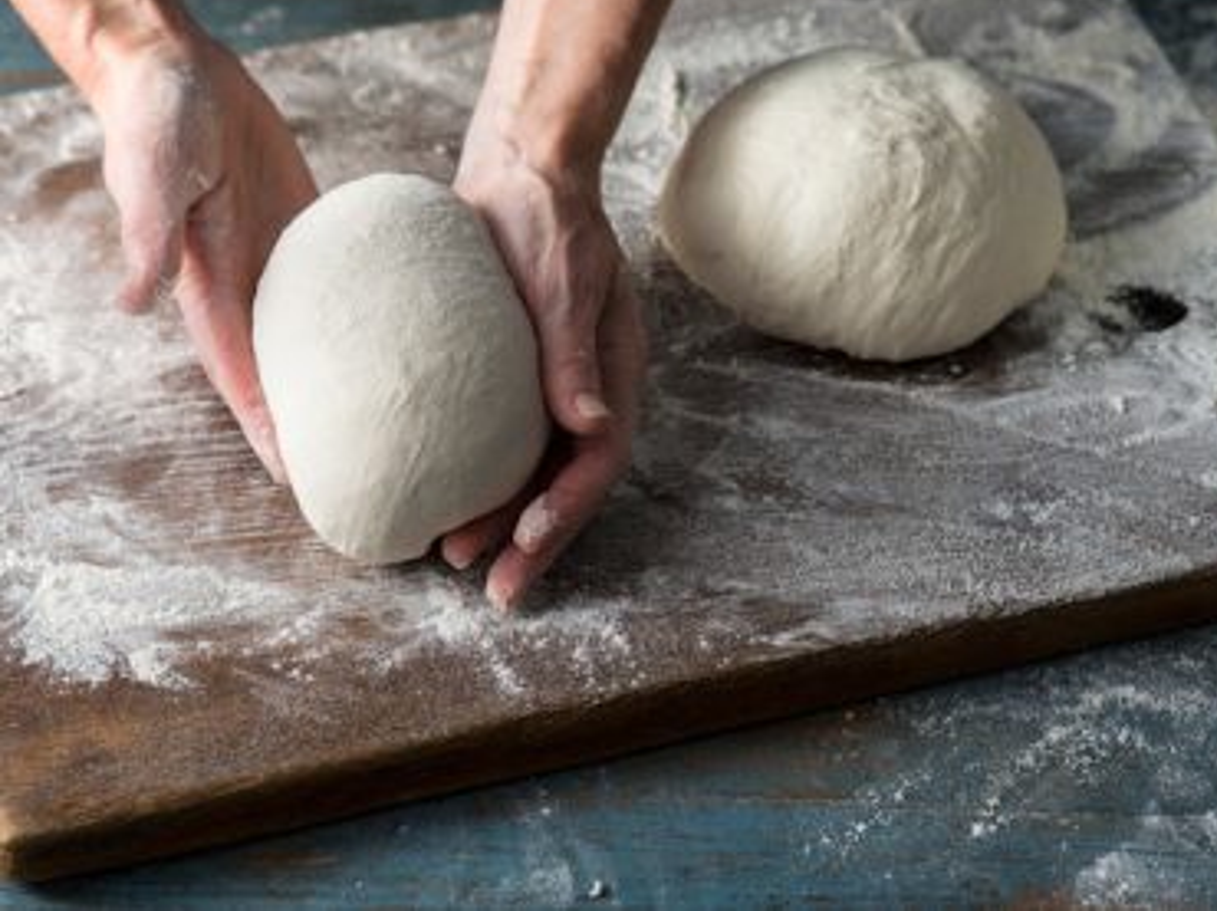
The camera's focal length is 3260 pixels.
| the ball of dough located at 866,205 distance from viewpoint (meters) | 1.41 |
| distance from the spot at pixel 439,412 to the ball of dough located at 866,205 (meters) | 0.23 |
| the spot at pixel 251,182 observed depth (meters) | 1.42 |
